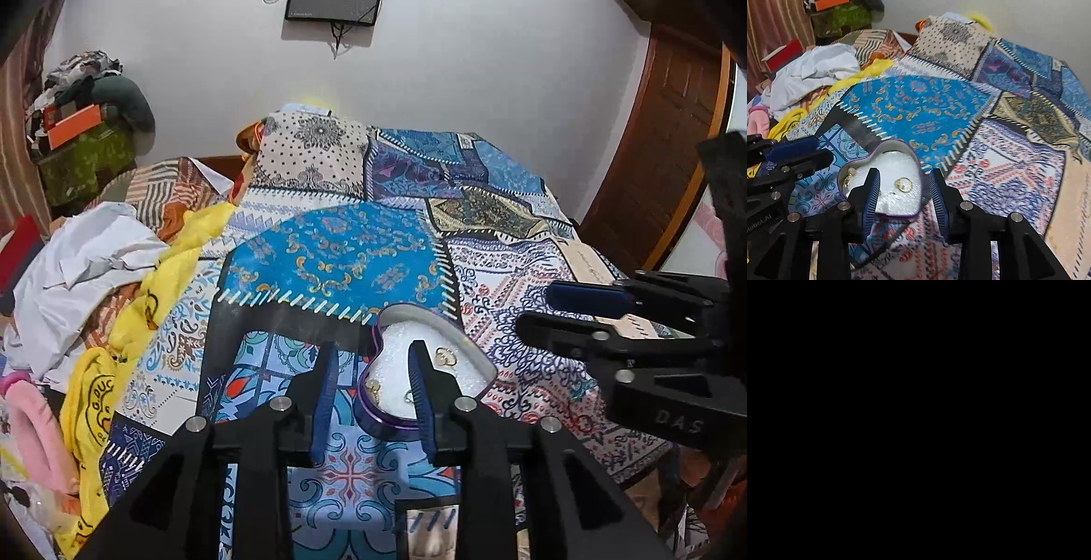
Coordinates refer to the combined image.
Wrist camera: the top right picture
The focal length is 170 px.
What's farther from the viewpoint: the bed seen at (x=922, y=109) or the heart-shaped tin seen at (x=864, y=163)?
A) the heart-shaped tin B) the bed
B
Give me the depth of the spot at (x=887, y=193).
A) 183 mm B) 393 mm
A
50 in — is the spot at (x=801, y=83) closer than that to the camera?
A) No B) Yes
B
